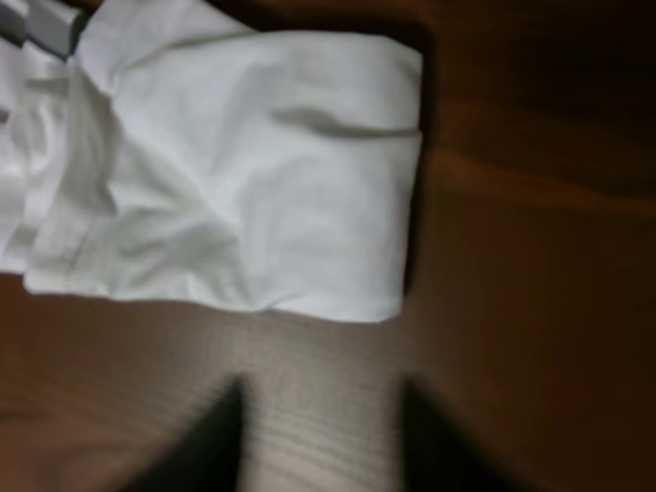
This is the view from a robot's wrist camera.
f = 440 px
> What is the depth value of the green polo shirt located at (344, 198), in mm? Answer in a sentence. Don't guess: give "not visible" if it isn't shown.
not visible
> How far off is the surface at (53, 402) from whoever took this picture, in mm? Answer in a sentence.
The surface at (53, 402) is at a depth of 275 mm.
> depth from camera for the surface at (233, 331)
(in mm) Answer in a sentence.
The surface at (233, 331) sits 249 mm from the camera.
